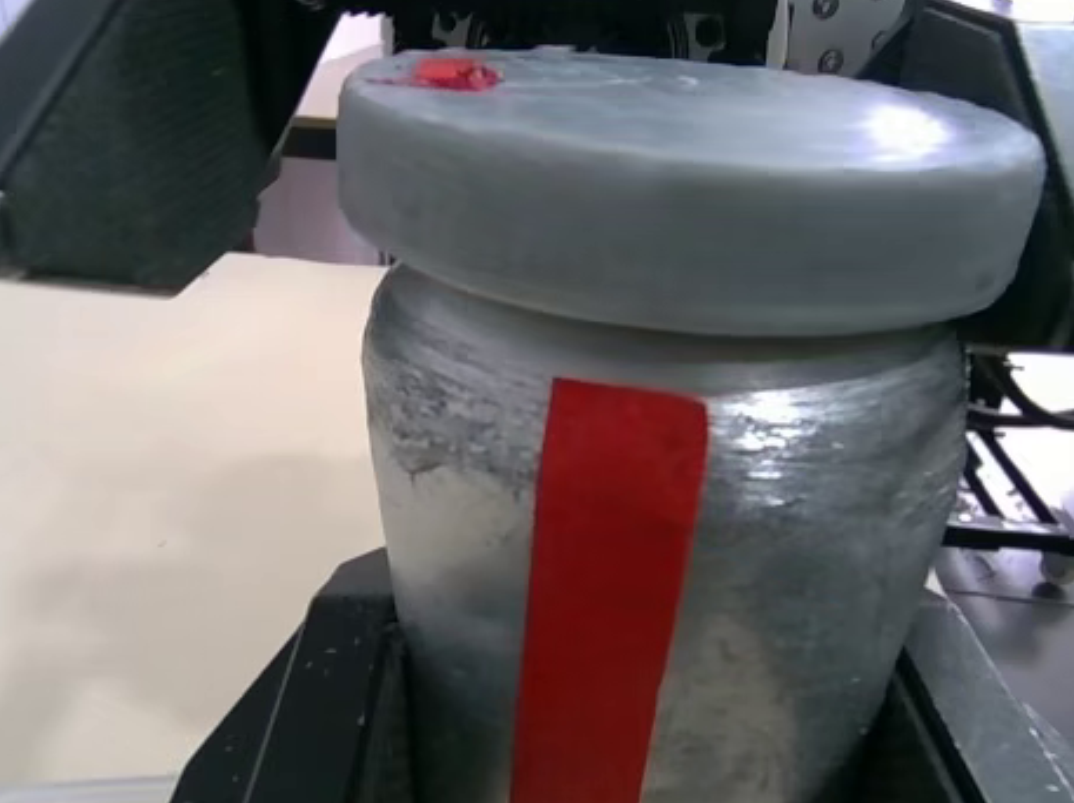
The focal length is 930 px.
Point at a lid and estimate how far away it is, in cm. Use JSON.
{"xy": [769, 214], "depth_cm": 5.2}
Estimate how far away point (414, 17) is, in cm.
11.4
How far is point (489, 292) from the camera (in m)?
0.056
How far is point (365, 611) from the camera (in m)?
0.074
